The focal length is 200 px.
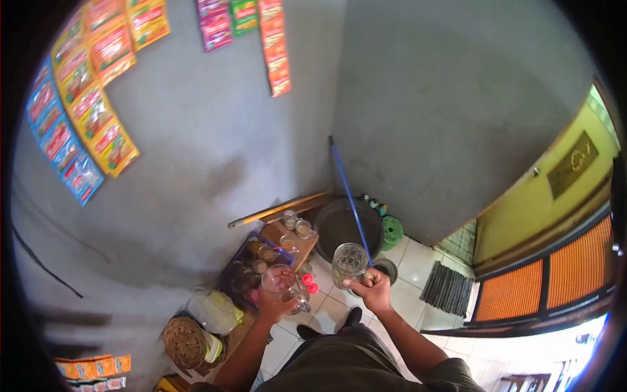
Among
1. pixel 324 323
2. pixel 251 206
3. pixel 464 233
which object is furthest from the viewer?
pixel 464 233

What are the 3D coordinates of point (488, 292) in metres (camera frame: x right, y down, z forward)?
(1.544, 0.825, 1.196)

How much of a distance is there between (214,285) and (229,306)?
238mm

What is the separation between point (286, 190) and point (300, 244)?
12.87 inches

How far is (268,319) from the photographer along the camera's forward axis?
38.5 cm

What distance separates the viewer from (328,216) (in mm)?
1555

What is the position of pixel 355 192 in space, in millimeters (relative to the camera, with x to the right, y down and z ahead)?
(289, -74, 1590)

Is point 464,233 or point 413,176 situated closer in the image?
point 413,176

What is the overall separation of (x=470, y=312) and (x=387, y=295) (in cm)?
176.1

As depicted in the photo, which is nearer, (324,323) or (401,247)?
(324,323)

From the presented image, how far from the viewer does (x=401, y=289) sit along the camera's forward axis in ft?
4.784

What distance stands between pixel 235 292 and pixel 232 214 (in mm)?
406

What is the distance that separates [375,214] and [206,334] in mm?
1329

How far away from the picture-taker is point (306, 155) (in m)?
1.179

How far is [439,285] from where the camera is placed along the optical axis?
1.483 metres

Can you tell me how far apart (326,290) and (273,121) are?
124.2 cm

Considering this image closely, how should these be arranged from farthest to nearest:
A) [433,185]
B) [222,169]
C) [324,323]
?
1. [324,323]
2. [433,185]
3. [222,169]

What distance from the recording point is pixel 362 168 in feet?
4.566

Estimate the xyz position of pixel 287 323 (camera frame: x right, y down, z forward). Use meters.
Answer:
(-0.225, 0.879, 1.261)

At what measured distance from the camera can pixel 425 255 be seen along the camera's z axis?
159.5 centimetres

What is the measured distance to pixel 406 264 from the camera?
1554 mm

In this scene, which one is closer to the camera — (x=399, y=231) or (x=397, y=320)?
(x=397, y=320)

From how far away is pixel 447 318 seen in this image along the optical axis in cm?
130.1
